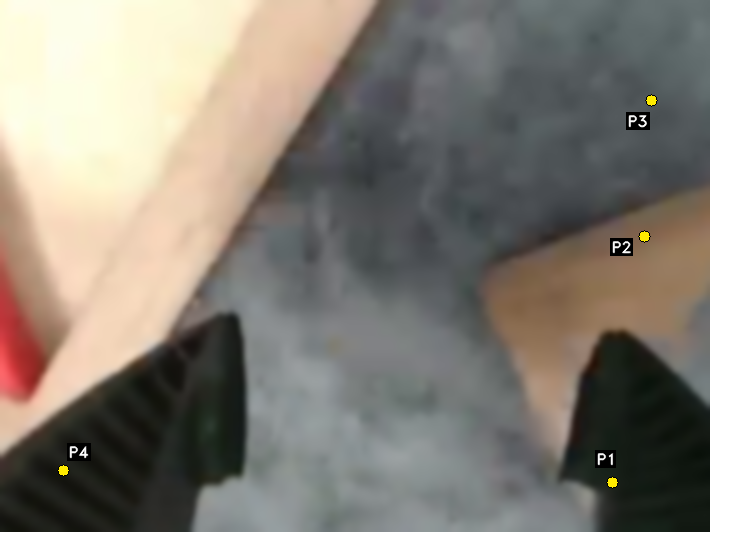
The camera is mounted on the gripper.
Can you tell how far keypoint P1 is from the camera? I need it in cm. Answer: 10
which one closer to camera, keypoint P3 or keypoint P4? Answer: keypoint P4
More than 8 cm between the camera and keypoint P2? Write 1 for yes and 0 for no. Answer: 1
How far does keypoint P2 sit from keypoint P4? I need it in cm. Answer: 7
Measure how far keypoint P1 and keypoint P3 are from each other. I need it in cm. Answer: 5
